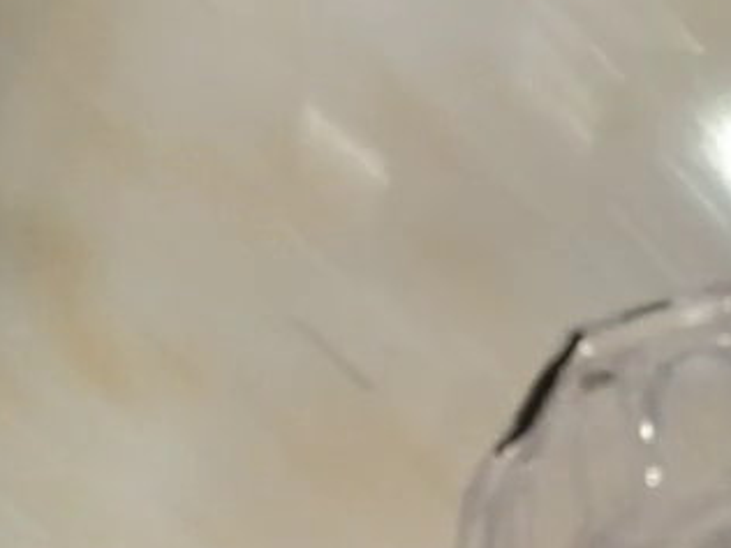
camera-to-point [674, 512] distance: 22 cm.
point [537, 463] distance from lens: 24 cm.
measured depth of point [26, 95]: 33 cm.
